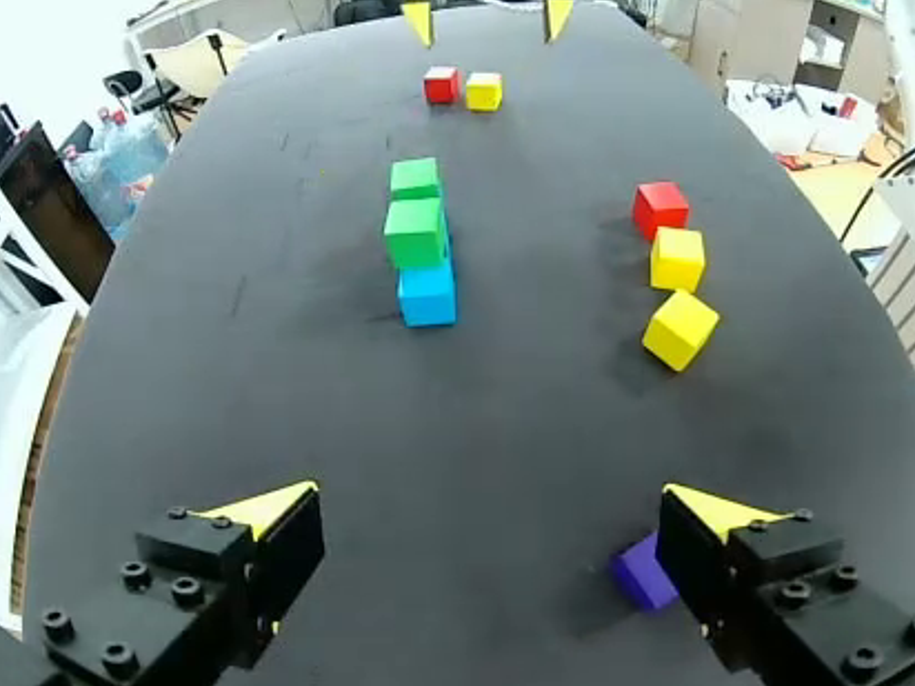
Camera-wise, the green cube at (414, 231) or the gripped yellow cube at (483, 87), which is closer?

It's the green cube.

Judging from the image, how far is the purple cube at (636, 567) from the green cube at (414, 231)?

The distance is about 20.5cm.

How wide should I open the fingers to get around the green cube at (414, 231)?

Around 3.4cm, I'd say.

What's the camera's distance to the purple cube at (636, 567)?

Maybe 17.3cm.

